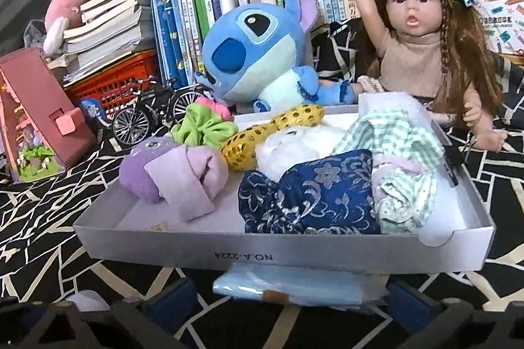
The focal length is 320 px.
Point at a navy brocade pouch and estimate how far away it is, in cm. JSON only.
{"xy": [319, 199], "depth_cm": 18.6}
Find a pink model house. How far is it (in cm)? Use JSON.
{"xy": [33, 115], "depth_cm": 37.3}
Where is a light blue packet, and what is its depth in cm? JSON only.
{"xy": [298, 285], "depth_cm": 16.4}
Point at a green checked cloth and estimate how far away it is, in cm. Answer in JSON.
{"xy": [403, 174], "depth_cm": 19.1}
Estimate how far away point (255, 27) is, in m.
0.319
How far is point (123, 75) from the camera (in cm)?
45.0
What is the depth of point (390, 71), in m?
0.344
